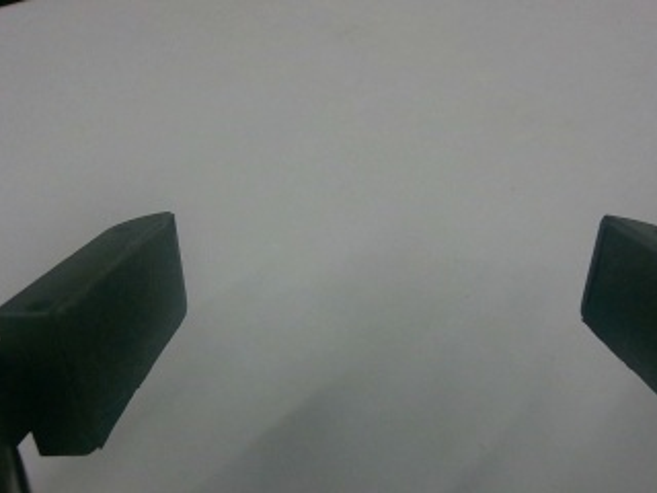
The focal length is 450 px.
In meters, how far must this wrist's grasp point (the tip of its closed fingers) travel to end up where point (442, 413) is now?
0.047

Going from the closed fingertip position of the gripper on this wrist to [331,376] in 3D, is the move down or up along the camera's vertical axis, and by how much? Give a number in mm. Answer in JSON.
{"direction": "down", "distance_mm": 36}

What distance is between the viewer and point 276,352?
0.136 meters

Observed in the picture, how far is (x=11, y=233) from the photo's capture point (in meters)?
0.178

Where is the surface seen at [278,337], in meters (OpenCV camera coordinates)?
(-0.015, 0.028, 0.139)

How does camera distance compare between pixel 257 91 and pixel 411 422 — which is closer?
pixel 411 422

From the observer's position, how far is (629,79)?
22.7 centimetres

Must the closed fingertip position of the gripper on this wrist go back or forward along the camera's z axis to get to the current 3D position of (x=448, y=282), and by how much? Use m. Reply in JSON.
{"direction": "forward", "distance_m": 0.037}

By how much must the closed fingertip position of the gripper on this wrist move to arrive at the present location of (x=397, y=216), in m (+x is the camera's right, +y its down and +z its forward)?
(0.010, -0.013, 0.059)

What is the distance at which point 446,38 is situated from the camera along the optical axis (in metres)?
0.270

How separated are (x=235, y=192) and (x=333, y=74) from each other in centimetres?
10.3

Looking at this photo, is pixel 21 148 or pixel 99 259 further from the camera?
pixel 21 148

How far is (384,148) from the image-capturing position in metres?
0.199

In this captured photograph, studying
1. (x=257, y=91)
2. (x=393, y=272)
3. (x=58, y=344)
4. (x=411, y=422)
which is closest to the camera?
(x=58, y=344)

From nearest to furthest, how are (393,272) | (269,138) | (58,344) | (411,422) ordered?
(58,344) < (411,422) < (393,272) < (269,138)

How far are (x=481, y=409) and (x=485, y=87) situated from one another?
0.174m

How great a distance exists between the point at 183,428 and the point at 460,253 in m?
0.103

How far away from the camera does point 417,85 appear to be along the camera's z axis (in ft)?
0.767

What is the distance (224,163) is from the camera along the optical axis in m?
0.199

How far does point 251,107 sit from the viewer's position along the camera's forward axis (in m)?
0.229

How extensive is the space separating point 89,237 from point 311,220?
0.084 m

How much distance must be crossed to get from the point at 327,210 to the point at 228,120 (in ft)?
0.273

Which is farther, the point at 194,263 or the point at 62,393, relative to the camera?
the point at 194,263

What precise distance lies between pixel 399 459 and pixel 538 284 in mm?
74

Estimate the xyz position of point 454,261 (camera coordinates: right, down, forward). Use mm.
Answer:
(44, 5, 154)

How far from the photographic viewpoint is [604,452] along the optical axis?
10.9 cm

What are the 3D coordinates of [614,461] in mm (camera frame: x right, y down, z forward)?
(72, 54, 107)
